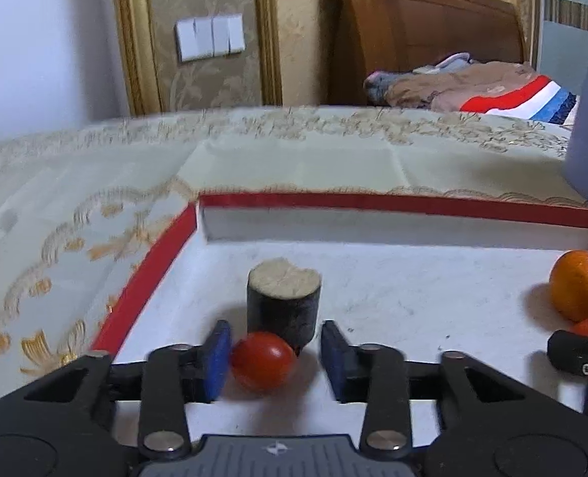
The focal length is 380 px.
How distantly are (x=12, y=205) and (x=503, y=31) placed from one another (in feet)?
7.579

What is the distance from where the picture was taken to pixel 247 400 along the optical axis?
153 mm

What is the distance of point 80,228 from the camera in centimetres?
27.3

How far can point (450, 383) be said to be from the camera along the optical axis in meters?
0.080

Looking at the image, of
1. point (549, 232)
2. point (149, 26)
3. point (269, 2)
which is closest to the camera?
point (549, 232)

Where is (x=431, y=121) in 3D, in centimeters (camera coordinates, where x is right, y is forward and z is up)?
(18.6, 46.9, 15.6)

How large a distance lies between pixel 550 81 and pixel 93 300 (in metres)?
1.938

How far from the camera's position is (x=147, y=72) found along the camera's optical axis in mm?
705

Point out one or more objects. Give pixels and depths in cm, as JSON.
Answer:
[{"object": "small red tomato", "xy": [264, 359], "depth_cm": 13.6}]

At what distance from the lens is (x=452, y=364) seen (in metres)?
0.090

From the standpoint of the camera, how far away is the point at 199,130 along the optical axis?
0.453 m

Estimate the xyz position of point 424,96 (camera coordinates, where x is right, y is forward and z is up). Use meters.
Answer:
(0.346, 0.911, 0.372)

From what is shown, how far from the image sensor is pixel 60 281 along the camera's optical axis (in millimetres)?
219

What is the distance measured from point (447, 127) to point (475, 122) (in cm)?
6.8

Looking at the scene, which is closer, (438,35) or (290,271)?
(290,271)

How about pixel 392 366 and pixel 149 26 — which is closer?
pixel 392 366

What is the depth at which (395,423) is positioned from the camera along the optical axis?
0.217ft

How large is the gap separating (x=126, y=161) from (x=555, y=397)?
42.5 centimetres
